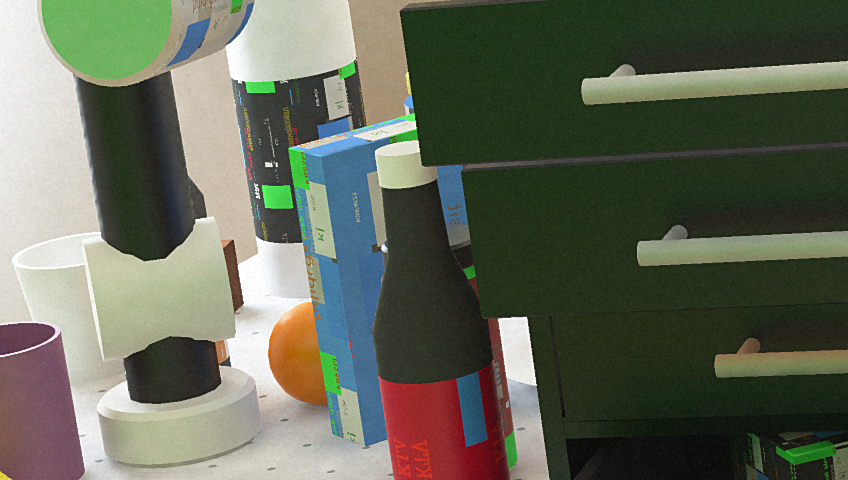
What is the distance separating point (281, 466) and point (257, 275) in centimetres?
44.6

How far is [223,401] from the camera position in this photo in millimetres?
2030

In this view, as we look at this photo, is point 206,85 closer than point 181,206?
No

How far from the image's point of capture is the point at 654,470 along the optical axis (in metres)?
1.791

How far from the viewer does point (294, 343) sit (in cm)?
207.8

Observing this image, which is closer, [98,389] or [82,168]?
[98,389]

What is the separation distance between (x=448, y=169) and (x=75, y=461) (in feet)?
0.927

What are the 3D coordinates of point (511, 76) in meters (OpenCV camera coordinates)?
(0.038, -0.071, 1.479)

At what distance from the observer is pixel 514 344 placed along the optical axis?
2.121 metres

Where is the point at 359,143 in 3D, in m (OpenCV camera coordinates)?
(-0.038, -0.056, 1.986)

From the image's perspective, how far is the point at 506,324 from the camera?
2223 millimetres

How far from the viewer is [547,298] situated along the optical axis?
1558mm

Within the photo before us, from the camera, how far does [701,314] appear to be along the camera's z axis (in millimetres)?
1645

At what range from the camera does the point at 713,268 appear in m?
1.528

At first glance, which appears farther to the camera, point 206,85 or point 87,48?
point 206,85

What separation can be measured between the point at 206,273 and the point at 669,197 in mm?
547

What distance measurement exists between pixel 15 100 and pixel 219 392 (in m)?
0.845
